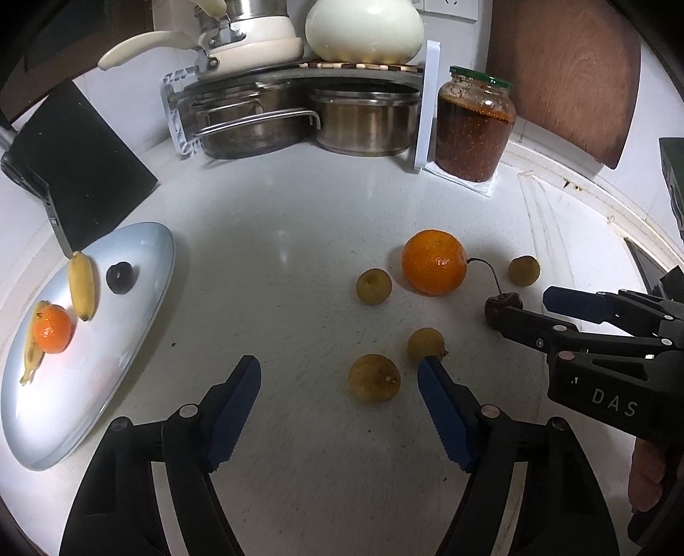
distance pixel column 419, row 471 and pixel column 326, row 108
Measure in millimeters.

roughly 377 millimeters

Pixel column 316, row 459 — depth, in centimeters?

Approximately 11.6 centimeters.

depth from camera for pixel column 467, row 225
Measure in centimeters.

About 23.4 centimeters.

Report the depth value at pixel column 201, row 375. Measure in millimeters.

Somewhere near 144 millimeters.

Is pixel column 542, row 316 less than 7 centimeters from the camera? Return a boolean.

false

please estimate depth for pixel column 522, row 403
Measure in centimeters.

Maybe 12.6 centimeters.

